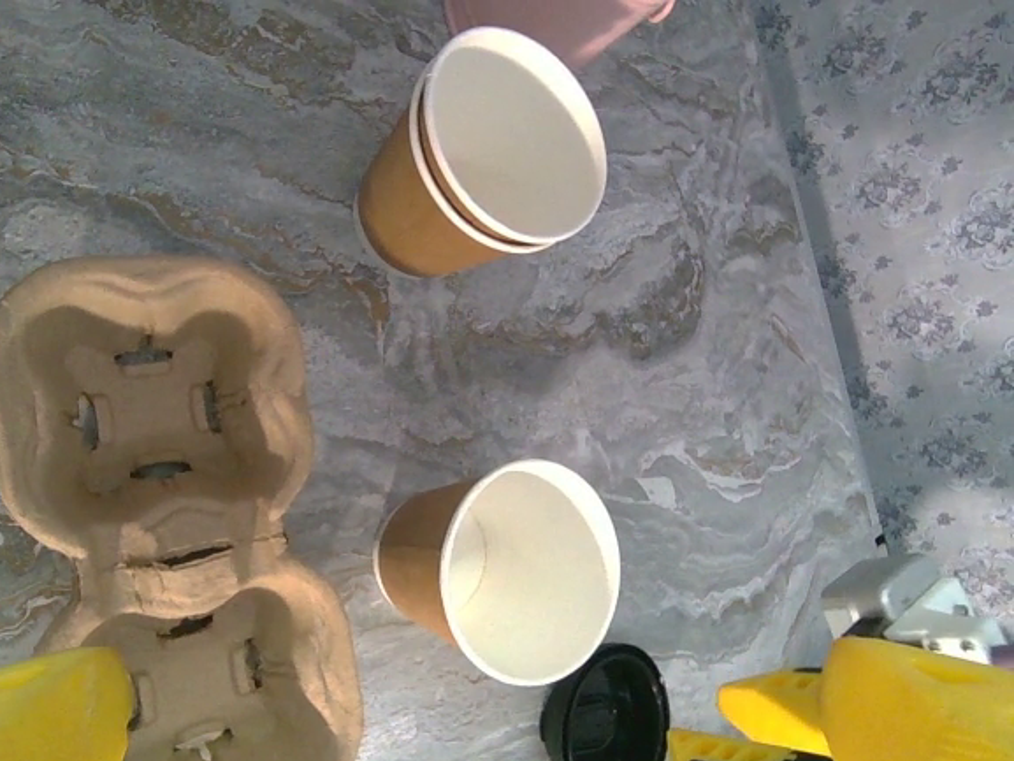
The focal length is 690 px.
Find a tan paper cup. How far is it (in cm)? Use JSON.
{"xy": [499, 563], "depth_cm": 35.2}
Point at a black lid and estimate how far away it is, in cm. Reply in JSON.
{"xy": [605, 716], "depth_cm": 39.5}
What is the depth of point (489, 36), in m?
0.270
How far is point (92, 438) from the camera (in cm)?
26.4
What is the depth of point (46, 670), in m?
0.082
